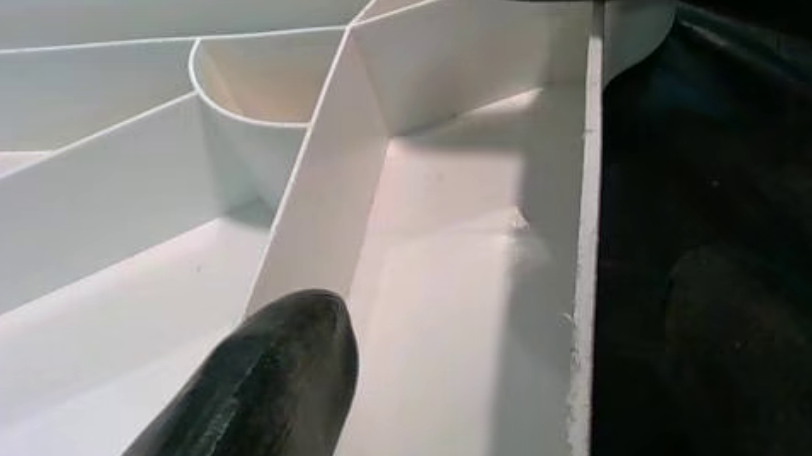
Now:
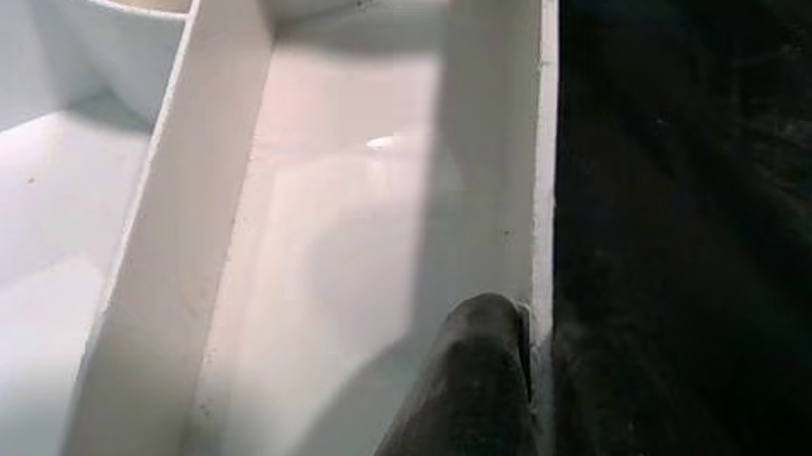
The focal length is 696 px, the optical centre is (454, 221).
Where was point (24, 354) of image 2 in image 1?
hidden
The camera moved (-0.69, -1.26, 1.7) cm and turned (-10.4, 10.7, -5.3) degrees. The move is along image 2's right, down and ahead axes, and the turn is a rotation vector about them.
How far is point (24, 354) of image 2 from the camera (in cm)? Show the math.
In image 1: hidden, so can't triangulate
Depth by eye ≈ 14.0 cm
